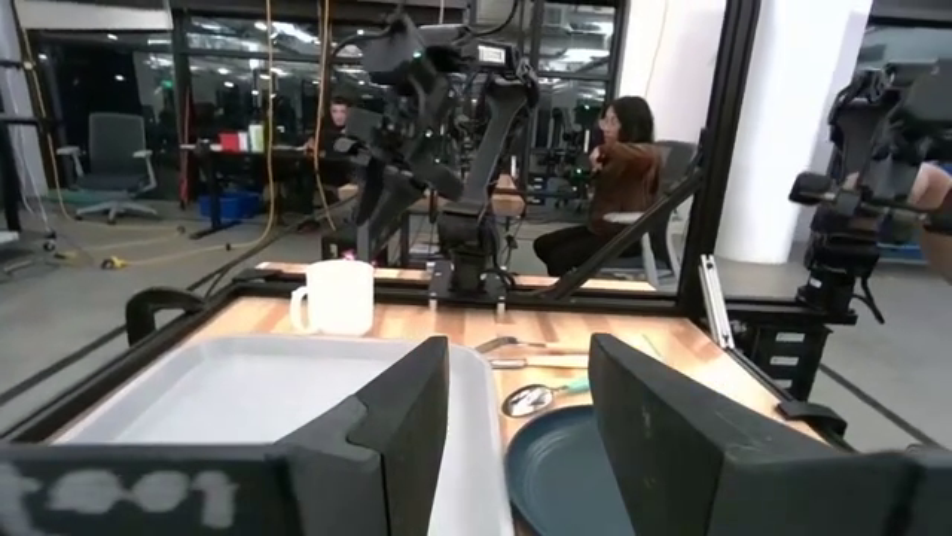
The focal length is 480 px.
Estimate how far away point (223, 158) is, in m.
4.58
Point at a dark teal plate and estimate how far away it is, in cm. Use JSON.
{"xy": [560, 478], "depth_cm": 39.2}
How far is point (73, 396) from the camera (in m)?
0.45
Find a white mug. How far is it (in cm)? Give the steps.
Pixel: (338, 280)
Endpoints: (292, 296), (373, 298)
Size in pixels = sqrt((373 - 292)**2 + (298 - 296)**2) = 81 px
Physical size ~ 10.7 cm
Depth = focal length * physical size / size in pixels = 480 * 10.7 / 81 = 63.4 cm
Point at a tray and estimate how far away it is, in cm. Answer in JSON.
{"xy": [232, 389], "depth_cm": 50.5}
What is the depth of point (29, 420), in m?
0.42
